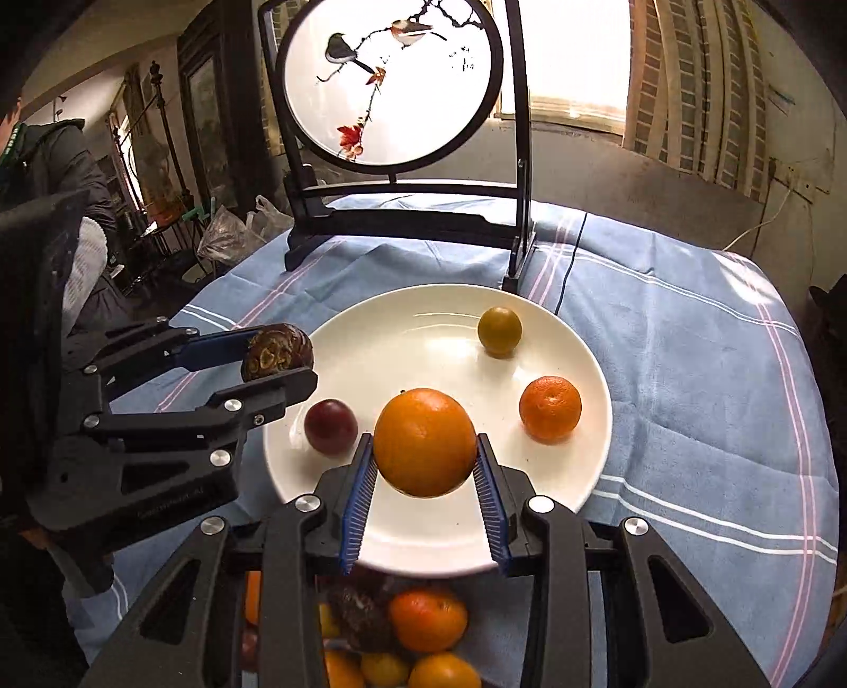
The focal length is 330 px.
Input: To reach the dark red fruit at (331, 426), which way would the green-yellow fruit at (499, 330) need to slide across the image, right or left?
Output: Left
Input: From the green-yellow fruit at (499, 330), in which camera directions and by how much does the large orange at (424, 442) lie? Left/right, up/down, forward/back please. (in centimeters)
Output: Left by 6.1 centimetres, down by 5.1 centimetres, back by 16.1 centimetres
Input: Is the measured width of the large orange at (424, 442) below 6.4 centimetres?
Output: Yes
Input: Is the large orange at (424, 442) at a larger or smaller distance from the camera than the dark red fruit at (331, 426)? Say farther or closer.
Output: Closer
